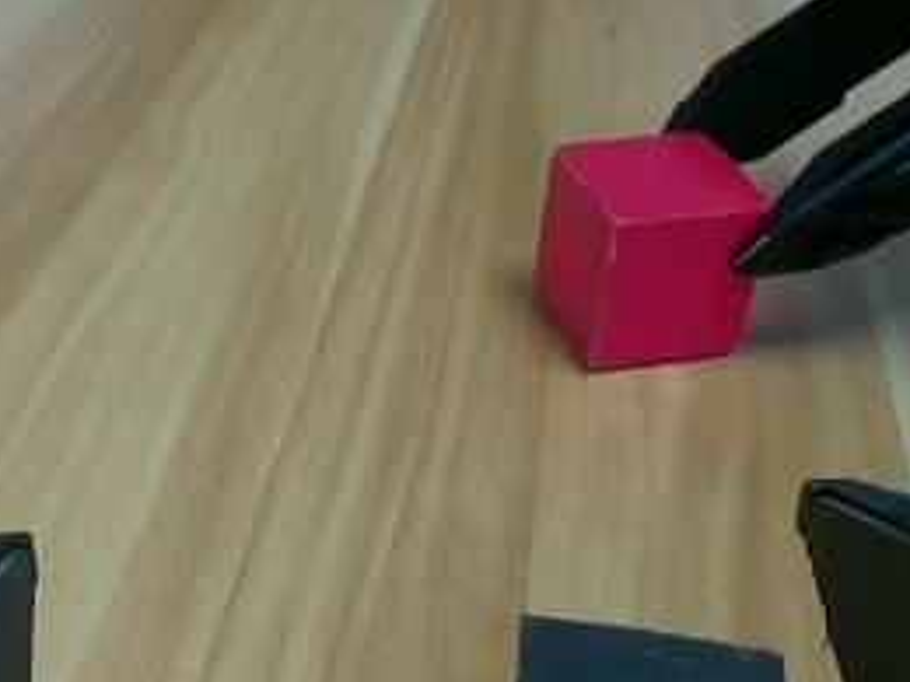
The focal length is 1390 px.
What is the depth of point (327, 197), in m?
0.404
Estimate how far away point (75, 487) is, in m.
0.301
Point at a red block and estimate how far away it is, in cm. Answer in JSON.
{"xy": [645, 222], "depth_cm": 31.0}
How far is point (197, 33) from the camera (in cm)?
50.3
